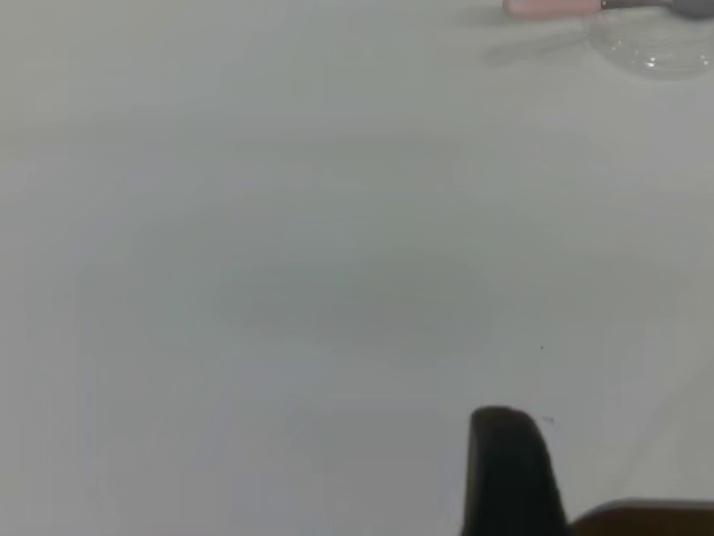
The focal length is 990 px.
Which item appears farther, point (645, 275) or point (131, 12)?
point (131, 12)

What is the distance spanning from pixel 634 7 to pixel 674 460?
262 millimetres

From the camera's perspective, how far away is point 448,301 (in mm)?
493

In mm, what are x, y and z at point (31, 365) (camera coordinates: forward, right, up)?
(480, -157, -47)

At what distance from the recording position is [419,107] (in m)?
0.542

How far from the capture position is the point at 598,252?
504 millimetres

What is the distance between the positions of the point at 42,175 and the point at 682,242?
1.096 ft

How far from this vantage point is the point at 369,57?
0.557 meters

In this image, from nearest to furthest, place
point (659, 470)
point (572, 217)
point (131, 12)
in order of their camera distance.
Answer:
point (659, 470) → point (572, 217) → point (131, 12)

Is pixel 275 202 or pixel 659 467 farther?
pixel 275 202

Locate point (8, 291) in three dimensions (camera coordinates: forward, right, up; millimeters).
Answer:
(496, -174, -12)

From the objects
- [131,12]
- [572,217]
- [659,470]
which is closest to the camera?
[659,470]

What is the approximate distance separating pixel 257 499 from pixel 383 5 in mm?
291

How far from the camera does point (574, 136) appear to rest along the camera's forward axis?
1.752 ft

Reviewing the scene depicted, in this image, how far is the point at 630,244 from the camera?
19.90 inches

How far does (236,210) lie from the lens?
0.515m

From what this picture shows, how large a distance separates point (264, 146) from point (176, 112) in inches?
2.10

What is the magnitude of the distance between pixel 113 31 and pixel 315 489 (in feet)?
0.945

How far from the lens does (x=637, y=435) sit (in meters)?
0.465

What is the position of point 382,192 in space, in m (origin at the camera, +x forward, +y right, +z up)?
(0.519, 0.013, 0.040)

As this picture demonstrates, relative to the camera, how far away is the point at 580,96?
1.787ft

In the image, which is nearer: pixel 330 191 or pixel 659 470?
pixel 659 470

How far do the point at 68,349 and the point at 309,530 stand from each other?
147mm
